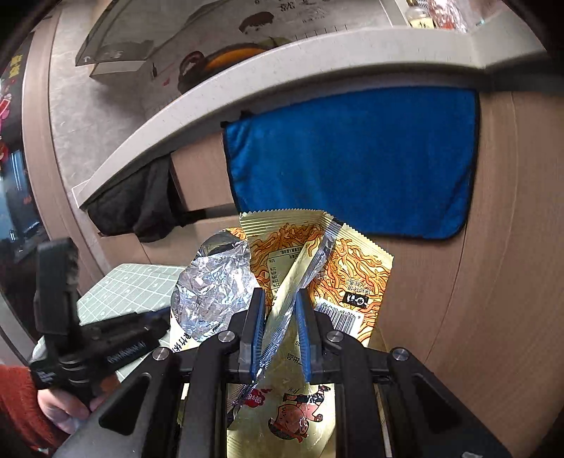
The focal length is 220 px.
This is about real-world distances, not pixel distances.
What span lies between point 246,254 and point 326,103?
22.5 cm

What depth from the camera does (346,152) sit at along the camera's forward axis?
25.4 centimetres

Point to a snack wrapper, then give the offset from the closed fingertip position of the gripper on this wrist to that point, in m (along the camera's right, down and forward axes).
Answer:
(317, 267), offset (0.021, -0.019, 0.000)

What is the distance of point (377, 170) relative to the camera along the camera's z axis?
249mm

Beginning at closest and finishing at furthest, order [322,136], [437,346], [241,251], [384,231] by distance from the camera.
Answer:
1. [241,251]
2. [322,136]
3. [384,231]
4. [437,346]

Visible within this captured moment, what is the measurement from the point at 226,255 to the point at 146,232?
1.633 ft

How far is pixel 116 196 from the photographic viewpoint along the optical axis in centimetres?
48.8

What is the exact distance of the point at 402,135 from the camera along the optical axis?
214mm

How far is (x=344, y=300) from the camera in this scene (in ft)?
0.397

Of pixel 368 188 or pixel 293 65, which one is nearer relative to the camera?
pixel 293 65

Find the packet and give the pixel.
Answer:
[212,292]

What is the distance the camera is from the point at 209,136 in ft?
1.057

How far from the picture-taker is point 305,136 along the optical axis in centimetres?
26.3

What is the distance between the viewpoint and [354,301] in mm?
120

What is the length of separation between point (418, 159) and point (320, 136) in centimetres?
13.1

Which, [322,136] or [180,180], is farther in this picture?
[180,180]

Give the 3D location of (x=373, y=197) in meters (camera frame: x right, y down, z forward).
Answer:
(0.124, -0.056, 0.270)

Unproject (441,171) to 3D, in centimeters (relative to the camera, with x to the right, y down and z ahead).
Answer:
(20.8, -8.7, 21.2)

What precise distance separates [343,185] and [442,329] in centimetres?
36.9
